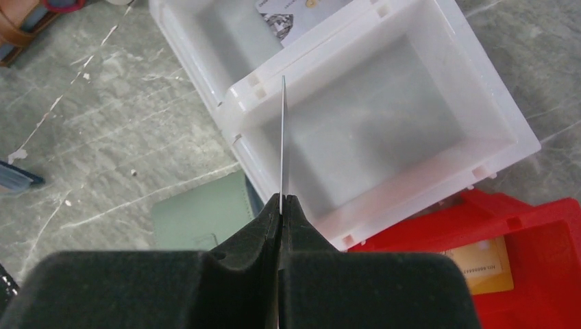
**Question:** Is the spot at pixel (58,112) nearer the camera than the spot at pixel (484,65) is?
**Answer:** no

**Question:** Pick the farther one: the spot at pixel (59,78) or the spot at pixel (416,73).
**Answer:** the spot at pixel (59,78)

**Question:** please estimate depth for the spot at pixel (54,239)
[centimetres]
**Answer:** 34.1 centimeters

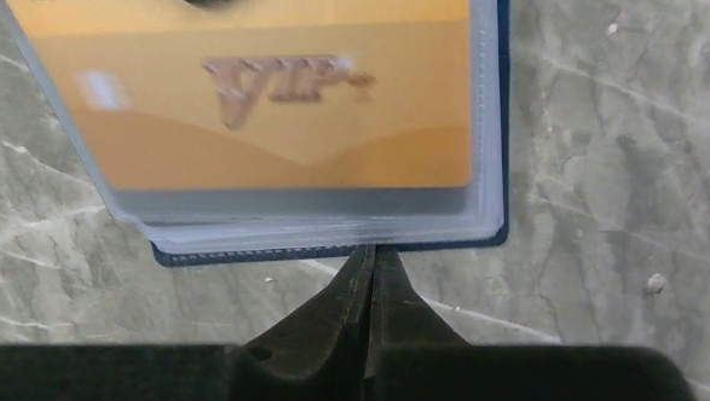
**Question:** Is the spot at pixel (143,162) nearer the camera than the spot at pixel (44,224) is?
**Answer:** yes

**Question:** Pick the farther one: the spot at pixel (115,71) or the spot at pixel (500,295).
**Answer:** the spot at pixel (500,295)

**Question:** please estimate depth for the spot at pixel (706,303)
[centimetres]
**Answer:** 14.9 centimeters

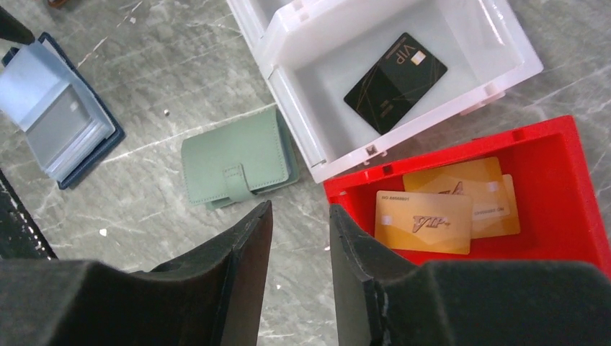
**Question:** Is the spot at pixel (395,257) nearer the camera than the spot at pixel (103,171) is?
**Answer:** yes

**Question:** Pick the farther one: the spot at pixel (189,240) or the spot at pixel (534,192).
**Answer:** the spot at pixel (189,240)

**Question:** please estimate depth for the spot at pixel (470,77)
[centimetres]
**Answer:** 28.1 centimeters

